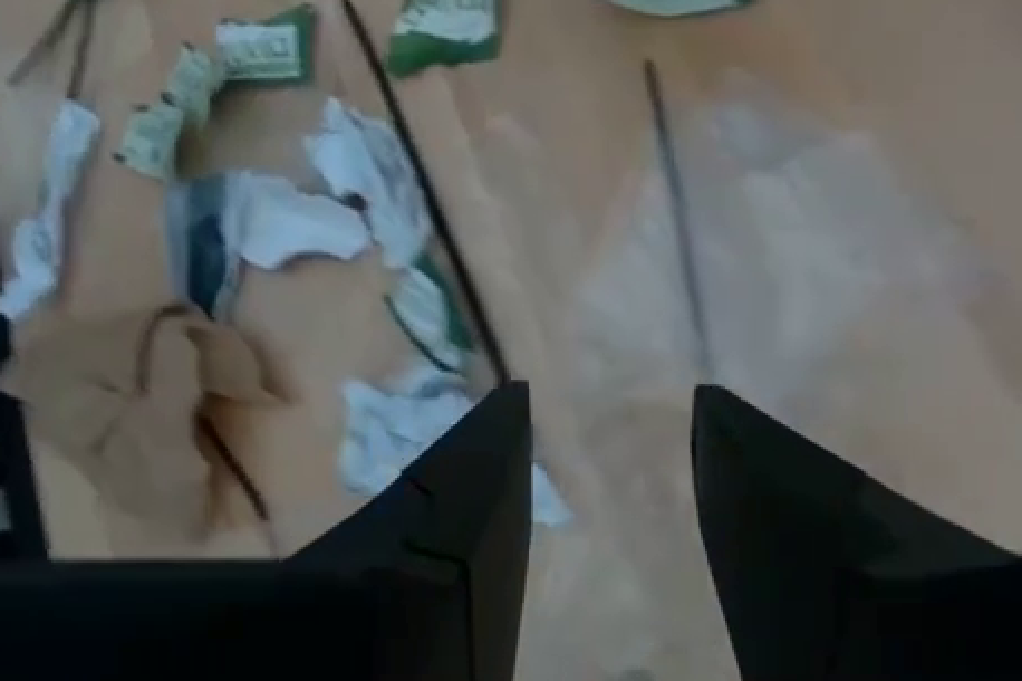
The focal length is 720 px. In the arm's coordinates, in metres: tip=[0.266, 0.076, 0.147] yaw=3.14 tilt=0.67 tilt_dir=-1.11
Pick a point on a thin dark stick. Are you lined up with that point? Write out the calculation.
Thin dark stick: at (353, 14)
Where the gripper would land if lowered straight down: (707, 439)
Error right in the picture ≈ -0.139 m
Error up in the picture ≈ 0.181 m
Picture right, in the arm's axes = (cos(yaw), sin(yaw)) = (cos(3.14), sin(3.14)) = (-1.000, 0.002)
Picture up, in the arm's axes = (-sin(yaw), cos(yaw)) = (-0.002, -1.000)
Move = error right * picture right + error up * picture up = -0.139 * (-1.000, 0.002) + 0.181 * (-0.002, -1.000) = (0.139, -0.181) m
Target = tip + move = (0.266, 0.076) + (0.139, -0.181) = (0.405, -0.105) m
Length of the move = sqrt(0.139^2 + (-0.181)^2) = 0.228 m
Lined up (within 0.02 m)? 0.228 >= 0.02, so no
